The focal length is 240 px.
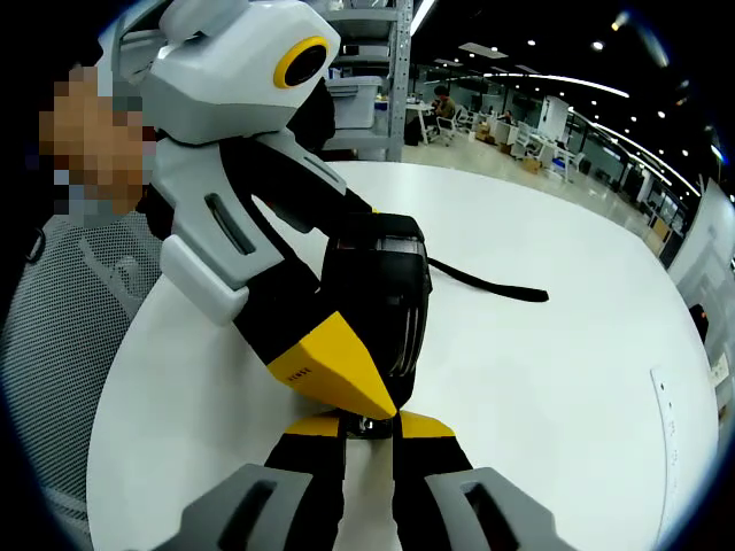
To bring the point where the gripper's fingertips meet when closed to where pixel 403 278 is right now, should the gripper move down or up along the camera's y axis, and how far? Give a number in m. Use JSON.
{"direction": "up", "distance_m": 0.067}

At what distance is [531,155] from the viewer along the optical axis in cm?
324.0

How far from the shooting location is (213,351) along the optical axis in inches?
6.07

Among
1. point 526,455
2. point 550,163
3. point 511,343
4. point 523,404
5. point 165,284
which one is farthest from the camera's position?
point 550,163

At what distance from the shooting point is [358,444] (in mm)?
121

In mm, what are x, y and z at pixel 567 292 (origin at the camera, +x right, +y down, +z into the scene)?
(227, -1, 214)

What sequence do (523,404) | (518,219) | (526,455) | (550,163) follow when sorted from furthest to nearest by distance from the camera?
(550,163), (518,219), (523,404), (526,455)

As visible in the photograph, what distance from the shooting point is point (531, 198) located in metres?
0.401

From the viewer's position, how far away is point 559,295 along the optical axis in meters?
0.209

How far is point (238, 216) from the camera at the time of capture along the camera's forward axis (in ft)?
0.240

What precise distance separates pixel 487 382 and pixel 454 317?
0.060 meters

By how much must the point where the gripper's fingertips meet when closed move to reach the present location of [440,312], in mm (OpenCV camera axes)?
(51, -46, 65)

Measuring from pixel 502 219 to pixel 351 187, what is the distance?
23.5 centimetres

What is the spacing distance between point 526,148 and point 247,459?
5.172 meters

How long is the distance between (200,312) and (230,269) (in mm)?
162

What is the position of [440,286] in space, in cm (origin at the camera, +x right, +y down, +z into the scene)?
(6.1, -0.6, 21.1)

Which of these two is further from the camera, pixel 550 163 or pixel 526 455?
pixel 550 163

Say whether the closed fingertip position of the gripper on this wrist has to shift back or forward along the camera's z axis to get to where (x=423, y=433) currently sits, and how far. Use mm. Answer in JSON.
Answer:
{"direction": "back", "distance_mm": 42}

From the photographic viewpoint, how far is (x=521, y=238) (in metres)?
0.280

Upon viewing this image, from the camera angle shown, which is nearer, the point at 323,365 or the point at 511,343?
the point at 323,365

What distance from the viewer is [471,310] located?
19.2 centimetres

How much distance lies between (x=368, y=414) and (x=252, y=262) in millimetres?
73

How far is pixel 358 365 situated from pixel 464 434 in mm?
97

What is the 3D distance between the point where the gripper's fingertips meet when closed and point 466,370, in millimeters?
70

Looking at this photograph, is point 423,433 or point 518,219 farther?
point 518,219

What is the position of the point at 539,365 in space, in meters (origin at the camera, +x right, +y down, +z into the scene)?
(0.134, 0.058, 0.155)

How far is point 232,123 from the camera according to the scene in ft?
0.216
